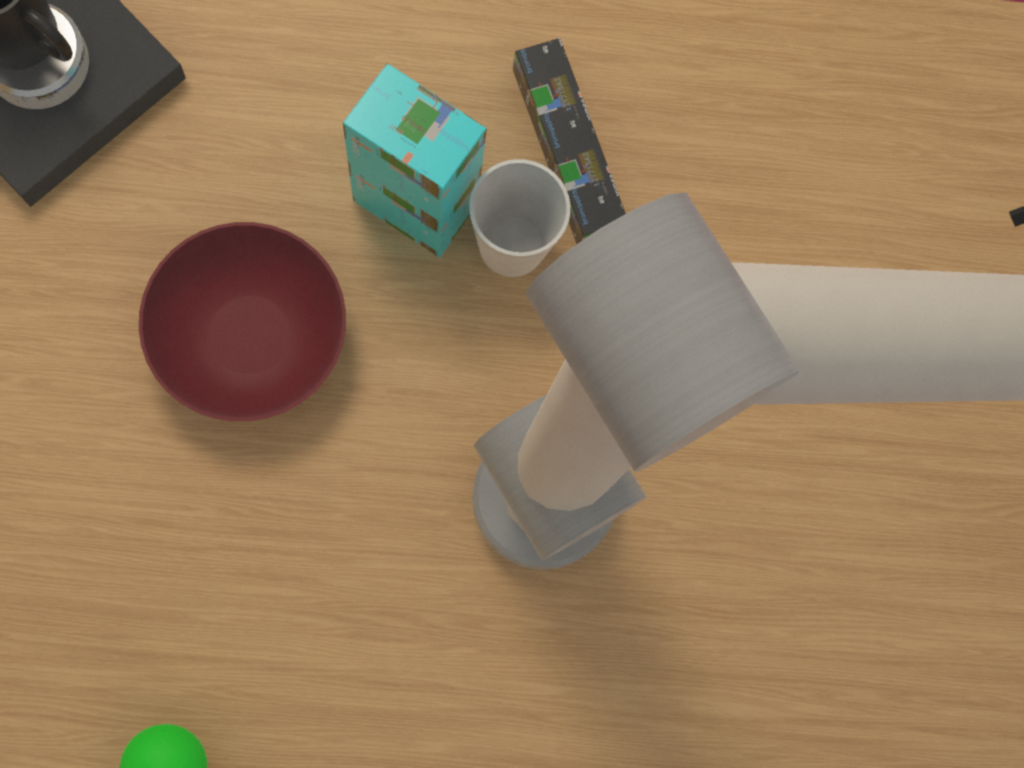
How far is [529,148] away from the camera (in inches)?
51.93

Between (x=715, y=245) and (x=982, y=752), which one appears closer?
(x=715, y=245)

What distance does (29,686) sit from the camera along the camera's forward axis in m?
1.202

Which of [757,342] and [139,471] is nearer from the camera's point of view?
[757,342]

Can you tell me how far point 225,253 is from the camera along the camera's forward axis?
49.51 inches

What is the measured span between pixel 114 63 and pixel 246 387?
30.0cm

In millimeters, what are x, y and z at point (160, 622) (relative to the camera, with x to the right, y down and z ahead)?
(-285, 193, 1218)

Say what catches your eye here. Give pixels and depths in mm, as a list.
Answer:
- box (413, 159): 1119 mm
- mug (29, 34): 1192 mm

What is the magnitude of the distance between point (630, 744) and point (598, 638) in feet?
0.291

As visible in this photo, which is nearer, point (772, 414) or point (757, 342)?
point (757, 342)

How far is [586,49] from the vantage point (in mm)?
1341

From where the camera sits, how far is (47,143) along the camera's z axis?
4.137ft

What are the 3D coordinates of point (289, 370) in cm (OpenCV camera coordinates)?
(-18.7, -1.1, 126.0)

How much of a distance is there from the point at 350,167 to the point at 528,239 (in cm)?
17.5

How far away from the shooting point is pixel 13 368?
49.31 inches

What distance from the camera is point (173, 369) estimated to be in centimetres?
123.4

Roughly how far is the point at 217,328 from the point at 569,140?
1.110ft

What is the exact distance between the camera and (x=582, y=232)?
4.150 ft
